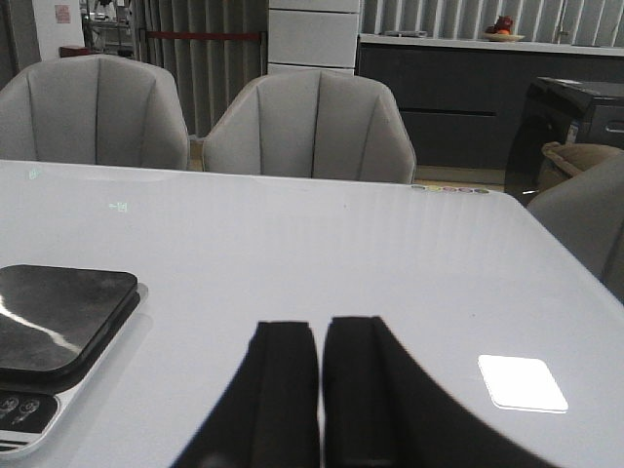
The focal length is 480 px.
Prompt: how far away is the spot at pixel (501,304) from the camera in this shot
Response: 20.2in

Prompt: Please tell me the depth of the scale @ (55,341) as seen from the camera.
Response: 14.2in

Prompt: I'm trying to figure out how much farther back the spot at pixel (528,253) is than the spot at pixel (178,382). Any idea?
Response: 10.0in

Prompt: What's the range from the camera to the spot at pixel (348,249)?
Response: 24.5in

